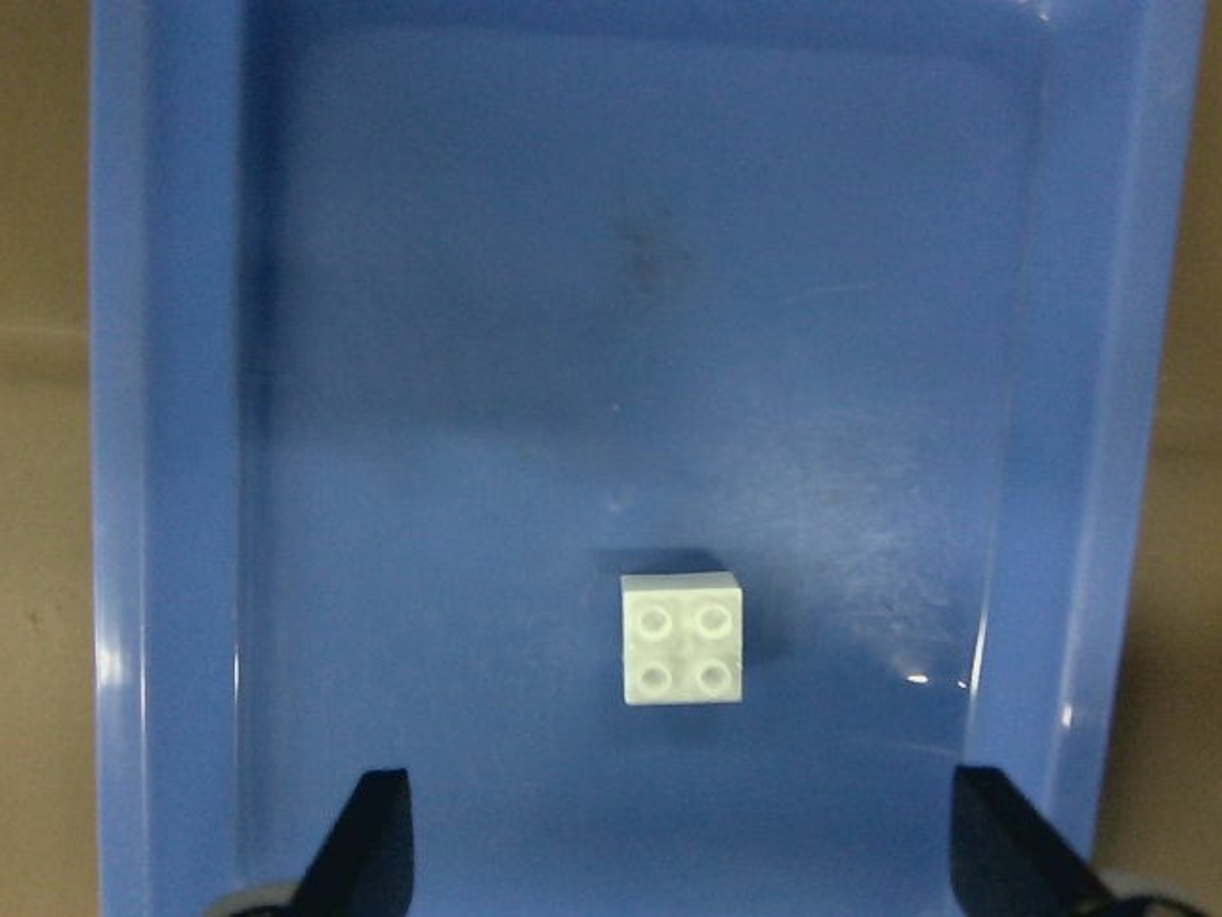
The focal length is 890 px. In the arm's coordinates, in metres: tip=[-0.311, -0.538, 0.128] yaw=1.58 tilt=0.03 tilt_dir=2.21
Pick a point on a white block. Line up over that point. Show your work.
White block: at (680, 616)
Going straight down, the gripper lands at: (650, 619)
Offset right in the image ≈ 0.010 m
Offset up in the image ≈ 0.001 m
Image right, in the arm's axes = (cos(yaw), sin(yaw)) = (cos(1.58), sin(1.58)) = (-0.009, 1.000)
Image up, in the arm's axes = (-sin(yaw), cos(yaw)) = (-1.000, -0.009)
Move = offset right · image right + offset up · image up = 0.010 · (-0.009, 1.000) + 0.001 · (-1.000, -0.009) = (-0.001, 0.010) m
Goal = tip + move = (-0.311, -0.538) + (-0.001, 0.010) = (-0.312, -0.528) m
Length of the move = √((-0.001)² + 0.010²) = 0.010 m
Lined up to begin with (within 0.02 m)? 0.010 < 0.02, so yes
